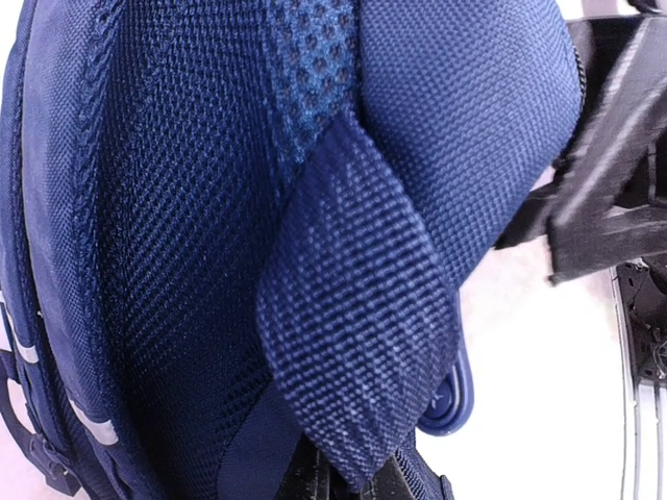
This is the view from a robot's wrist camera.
- Please tell me the depth of point [147, 148] as seen from the camera.
- About 2.9 inches
- How far apart, point to point, are point [528, 401] and point [608, 438]?
- About 3.8 inches
- Say which is nearer to the lens: point [103, 198] or point [608, 438].
- Point [103, 198]
- How far back from the lens is point [597, 351]?
- About 13.0 inches
- So is point [254, 194] further from the camera than 6 inches, would you say?
- No
- How far does the camera sit from point [44, 116]?
- About 2.5 inches
- Estimate how far from the lens point [528, 401] is.
- About 12.0 inches
